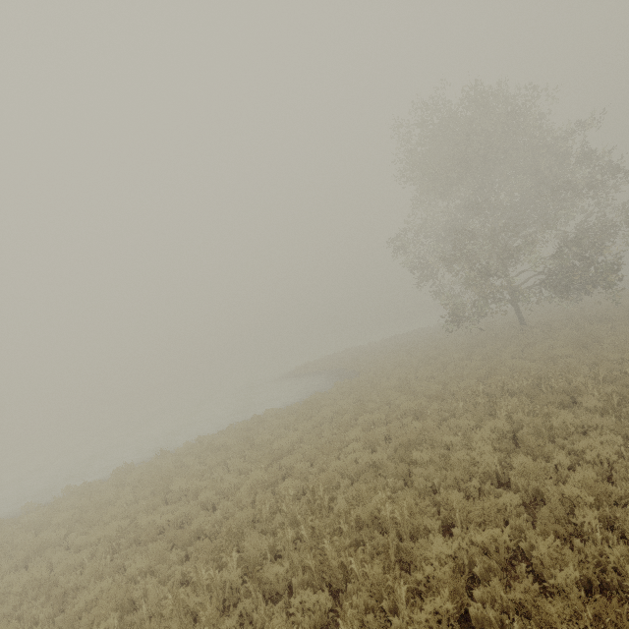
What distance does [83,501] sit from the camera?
1207 centimetres

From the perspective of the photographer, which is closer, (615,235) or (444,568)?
(444,568)

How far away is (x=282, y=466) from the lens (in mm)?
10266

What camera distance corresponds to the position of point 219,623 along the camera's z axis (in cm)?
527

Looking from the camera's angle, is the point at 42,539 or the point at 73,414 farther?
the point at 73,414

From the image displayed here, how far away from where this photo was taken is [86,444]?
27594 millimetres

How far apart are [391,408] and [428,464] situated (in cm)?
553

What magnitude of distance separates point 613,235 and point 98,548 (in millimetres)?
30772

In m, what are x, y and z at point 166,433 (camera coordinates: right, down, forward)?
(-11.00, 8.88, 23.39)

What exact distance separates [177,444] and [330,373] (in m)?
14.4

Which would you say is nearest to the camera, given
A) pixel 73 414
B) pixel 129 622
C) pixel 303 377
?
pixel 129 622

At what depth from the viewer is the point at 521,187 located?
21781 mm

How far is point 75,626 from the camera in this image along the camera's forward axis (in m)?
6.36

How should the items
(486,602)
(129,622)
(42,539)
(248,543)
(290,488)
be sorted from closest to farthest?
(486,602) < (129,622) < (248,543) < (290,488) < (42,539)

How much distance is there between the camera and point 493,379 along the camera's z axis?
43.1 ft

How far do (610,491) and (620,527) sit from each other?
0.94 meters

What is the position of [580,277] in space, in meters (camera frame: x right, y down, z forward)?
(16.01, -2.22, 18.94)

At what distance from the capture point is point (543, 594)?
4.39m

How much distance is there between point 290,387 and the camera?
28141 mm

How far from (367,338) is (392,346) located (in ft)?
93.5

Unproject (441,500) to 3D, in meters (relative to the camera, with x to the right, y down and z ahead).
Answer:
(2.90, 4.24, 7.16)

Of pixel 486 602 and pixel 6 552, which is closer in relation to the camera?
pixel 486 602
